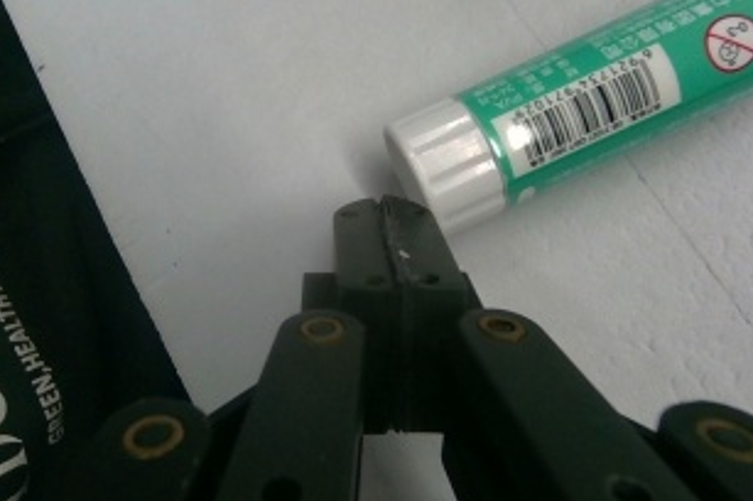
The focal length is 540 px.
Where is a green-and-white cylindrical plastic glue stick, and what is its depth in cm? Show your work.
Position in the image: (749, 28)
Endpoints: (612, 24), (662, 131)
Size in the image = √((662 - 612)² + (131 - 24)²) = 118 px
Real size ≈ 2.2 cm
Depth = focal length × real size / size in the image = 540 × 2.2 / 118 = 10.1 cm
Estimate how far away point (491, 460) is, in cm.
6.1
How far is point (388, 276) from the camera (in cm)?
7.7
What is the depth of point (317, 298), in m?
0.082
